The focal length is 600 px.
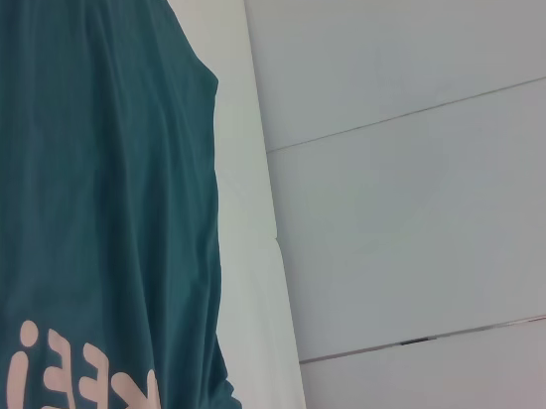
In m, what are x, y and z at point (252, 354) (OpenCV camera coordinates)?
(-0.024, 0.175, 0.699)

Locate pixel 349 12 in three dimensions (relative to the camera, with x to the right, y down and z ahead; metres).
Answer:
(0.142, -0.354, 1.130)

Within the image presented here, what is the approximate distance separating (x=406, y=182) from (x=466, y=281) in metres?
0.19

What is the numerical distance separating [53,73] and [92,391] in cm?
20.9

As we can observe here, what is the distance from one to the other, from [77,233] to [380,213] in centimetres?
66.8

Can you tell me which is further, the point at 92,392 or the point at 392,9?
the point at 392,9

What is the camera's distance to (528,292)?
880 mm

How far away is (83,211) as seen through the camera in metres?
0.41

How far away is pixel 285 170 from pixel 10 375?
79.8 centimetres

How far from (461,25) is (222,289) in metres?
0.68

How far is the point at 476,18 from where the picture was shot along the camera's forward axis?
1.05m

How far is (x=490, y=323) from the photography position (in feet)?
2.89

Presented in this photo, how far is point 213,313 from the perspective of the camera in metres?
0.59

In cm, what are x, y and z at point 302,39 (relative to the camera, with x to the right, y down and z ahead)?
(5.5, -30.9, 114.2)

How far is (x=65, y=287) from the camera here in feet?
1.19

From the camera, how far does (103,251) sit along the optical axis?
1.362ft

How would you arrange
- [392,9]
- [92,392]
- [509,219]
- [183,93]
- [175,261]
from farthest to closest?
[392,9] > [509,219] > [183,93] > [175,261] > [92,392]

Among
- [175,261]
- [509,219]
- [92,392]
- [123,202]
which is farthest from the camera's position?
[509,219]

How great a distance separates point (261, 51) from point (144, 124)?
66.3cm

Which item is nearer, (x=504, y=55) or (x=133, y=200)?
(x=133, y=200)

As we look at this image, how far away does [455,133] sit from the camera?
993mm

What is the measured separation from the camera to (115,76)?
0.50m

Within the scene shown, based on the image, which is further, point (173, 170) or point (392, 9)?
point (392, 9)
